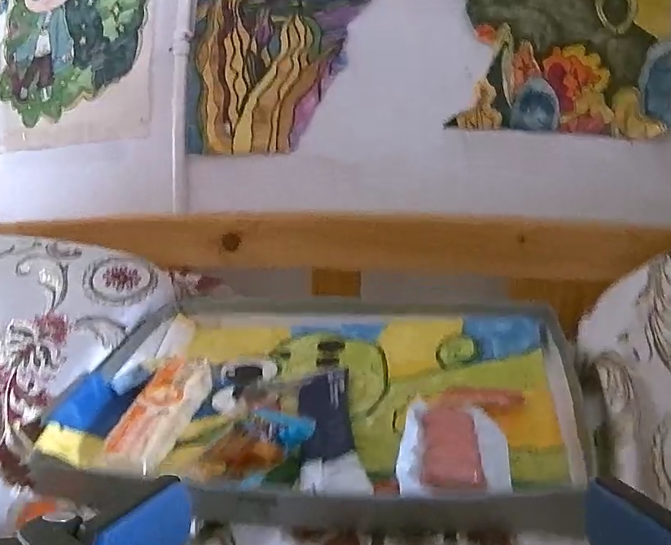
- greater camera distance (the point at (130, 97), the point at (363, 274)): The point at (130, 97)
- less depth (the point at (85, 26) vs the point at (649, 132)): The point at (649, 132)
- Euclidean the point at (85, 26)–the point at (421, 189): 48.0cm
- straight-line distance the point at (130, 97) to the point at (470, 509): 61.3cm
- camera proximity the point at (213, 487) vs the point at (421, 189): The point at (213, 487)
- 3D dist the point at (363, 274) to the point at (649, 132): 33.3cm
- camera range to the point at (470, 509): 29.8cm
